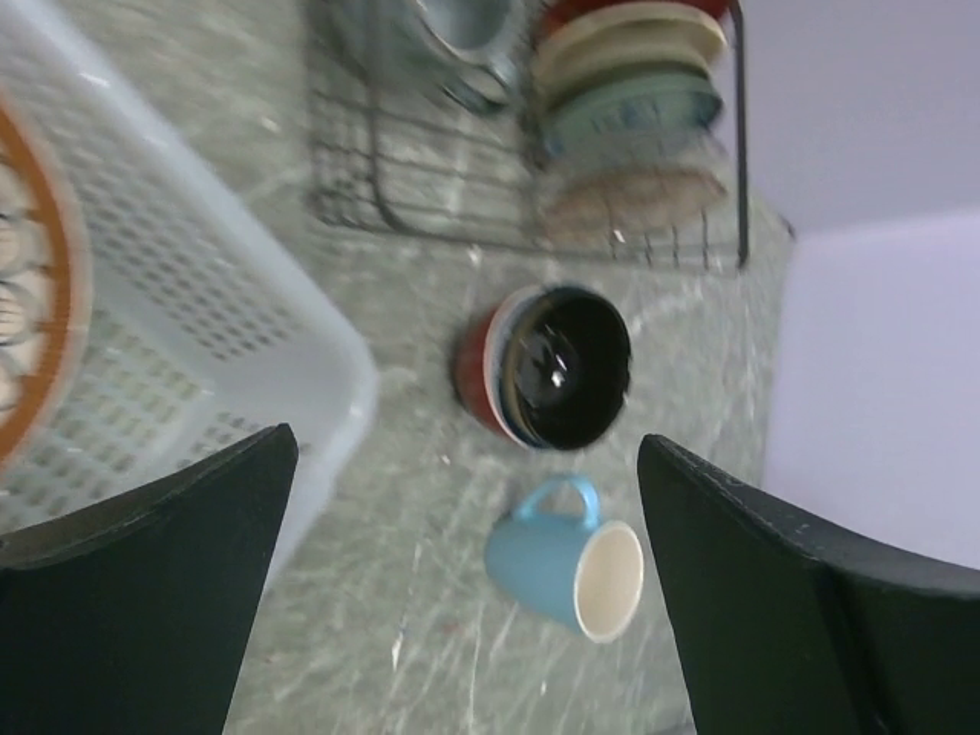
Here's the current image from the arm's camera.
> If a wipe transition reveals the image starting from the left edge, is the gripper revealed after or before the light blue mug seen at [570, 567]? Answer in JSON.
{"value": "before"}
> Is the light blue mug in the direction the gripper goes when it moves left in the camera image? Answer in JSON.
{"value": "no"}
